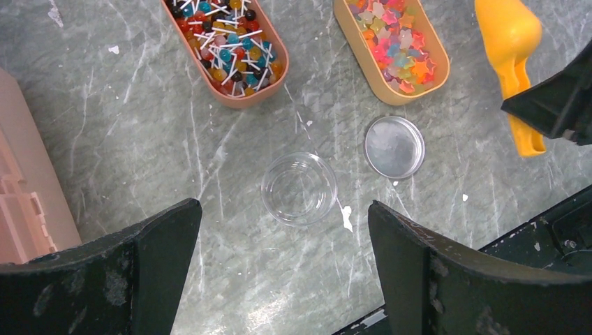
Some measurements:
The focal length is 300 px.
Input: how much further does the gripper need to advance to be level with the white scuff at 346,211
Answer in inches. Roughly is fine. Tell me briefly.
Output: It's 5 inches.
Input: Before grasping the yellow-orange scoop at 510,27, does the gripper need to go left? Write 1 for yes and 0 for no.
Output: 0
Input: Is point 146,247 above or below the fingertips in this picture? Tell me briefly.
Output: In the picture, point 146,247 is below the fingertips.
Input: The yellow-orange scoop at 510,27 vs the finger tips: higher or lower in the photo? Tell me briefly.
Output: In the photo, the yellow-orange scoop at 510,27 appears higher than the finger tips.
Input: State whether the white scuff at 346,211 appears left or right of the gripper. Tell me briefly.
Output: right
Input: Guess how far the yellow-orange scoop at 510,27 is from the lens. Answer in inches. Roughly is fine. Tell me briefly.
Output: Looks like 13 inches.
